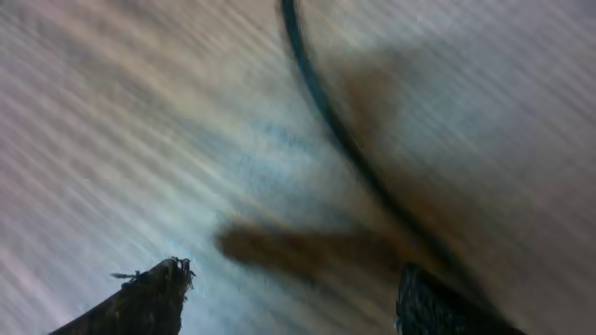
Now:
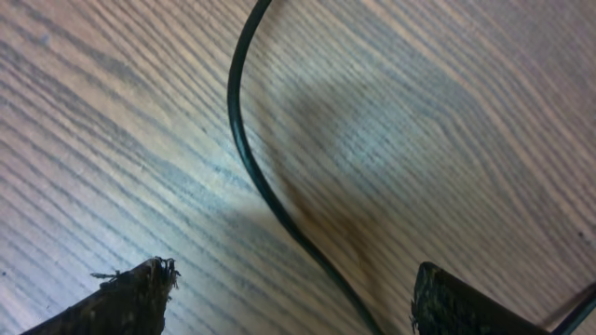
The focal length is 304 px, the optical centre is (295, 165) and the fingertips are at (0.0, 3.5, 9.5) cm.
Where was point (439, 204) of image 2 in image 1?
out of view
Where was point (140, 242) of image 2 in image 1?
[179, 230]
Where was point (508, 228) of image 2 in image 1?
out of view
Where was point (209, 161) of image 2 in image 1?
[257, 119]
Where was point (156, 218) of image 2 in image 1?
[196, 198]
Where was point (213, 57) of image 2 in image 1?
out of view
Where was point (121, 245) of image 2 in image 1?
[156, 234]
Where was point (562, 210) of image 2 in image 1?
out of view
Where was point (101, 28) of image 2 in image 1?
out of view
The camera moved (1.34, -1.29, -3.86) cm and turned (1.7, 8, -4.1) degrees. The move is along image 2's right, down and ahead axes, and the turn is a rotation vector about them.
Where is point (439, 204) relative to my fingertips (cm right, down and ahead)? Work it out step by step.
Same point in image 1: out of view, so can't triangulate
Depth by eye ≈ 14.2 cm
Right of the camera = (x - centre x) × depth / focal length = (439 - 295) × 14.2 / 304 = 6.7 cm
Down from the camera = (y - centre y) × depth / focal length = (204 - 165) × 14.2 / 304 = 1.8 cm
Offset = (right, down, depth) - fingertips = (6.7, 1.8, 14.2) - (0.0, 3.5, 9.5) = (6.7, -1.7, 4.7) cm
Would closing now pinch that exact spot? no
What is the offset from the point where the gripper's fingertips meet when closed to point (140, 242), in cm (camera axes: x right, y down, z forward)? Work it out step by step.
Same point in image 1: (179, 230)
Lens distortion: small
Corrected for the turn = (179, 230) rotated by (-1.7, -8, 4.1) degrees = (121, 234)
Shift in x = 121 - 140 = -19 px
Pixels from centre = 121 - 295 = -174 px
Depth = (focal length × move right - pixels from centre × move ahead) / shift = (304 × 1.34 - (-174) × (-3.86)) / (-19) = (407.36 - 671.64) / (-19) = -264.28 / (-19) = 13.9 cm
Right of the camera = (x - centre x) × depth / focal length = (140 - 295) × 13.9 / 304 = -7.1 cm
Down from the camera = (y - centre y) × depth / focal length = (242 - 165) × 13.9 / 304 = 3.5 cm
Offset = (right, down, depth) - fingertips = (-7.1, 3.5, 13.9) - (0.0, 3.5, 9.5) = (-7.1, 0.0, 4.4) cm
Would closing now pinch that exact spot? no
